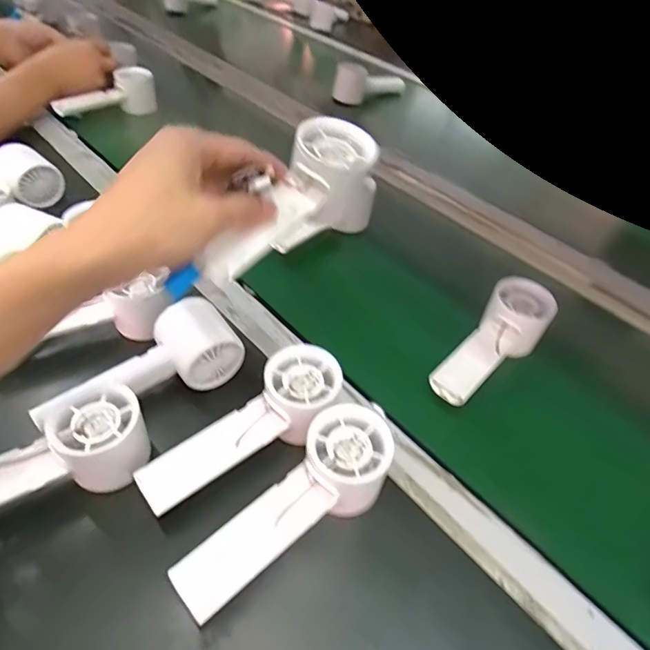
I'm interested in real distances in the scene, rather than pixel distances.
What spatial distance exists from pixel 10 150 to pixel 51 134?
0.218 metres

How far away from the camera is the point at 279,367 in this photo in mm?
363

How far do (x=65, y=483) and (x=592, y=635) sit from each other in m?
0.379

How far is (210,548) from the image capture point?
11.28 inches

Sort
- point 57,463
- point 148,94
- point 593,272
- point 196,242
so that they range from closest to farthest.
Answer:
1. point 196,242
2. point 57,463
3. point 593,272
4. point 148,94

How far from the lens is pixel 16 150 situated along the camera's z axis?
544 millimetres

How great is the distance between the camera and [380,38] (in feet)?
4.900

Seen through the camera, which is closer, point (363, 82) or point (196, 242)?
point (196, 242)

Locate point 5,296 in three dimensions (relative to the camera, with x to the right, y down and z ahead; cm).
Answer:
(-15.3, -1.4, 22.5)

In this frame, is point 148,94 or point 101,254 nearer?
point 101,254

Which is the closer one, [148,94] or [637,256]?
[148,94]

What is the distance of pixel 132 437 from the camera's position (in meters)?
0.347

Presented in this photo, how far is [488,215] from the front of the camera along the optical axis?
654 mm

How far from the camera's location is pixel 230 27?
1.575 m

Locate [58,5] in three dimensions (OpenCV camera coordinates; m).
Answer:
(-0.563, -0.676, 0.999)

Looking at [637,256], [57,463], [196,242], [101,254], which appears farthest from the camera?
[637,256]

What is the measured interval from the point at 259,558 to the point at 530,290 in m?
0.347

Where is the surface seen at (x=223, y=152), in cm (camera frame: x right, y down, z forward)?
(-6.1, -10.4, 28.3)

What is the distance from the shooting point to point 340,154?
0.345 metres

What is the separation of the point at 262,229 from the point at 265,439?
0.149 meters

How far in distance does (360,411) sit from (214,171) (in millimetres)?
187

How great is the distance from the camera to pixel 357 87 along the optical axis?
887mm

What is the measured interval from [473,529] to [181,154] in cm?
31.0
